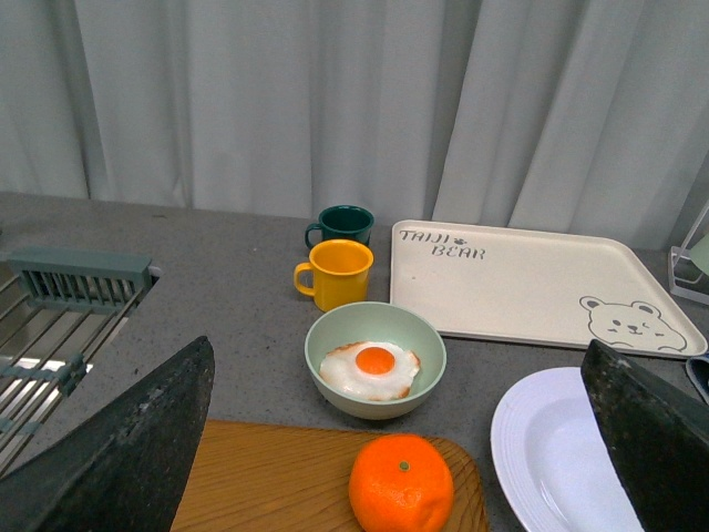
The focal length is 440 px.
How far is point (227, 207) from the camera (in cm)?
76.7
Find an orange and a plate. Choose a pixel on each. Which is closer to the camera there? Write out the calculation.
Orange: at (401, 484), depth: about 29.7 cm
Plate: at (554, 466), depth: about 38.2 cm
Depths: 29.7 < 38.2
Closer to the camera: orange
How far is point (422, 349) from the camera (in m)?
0.457
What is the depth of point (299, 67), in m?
0.622
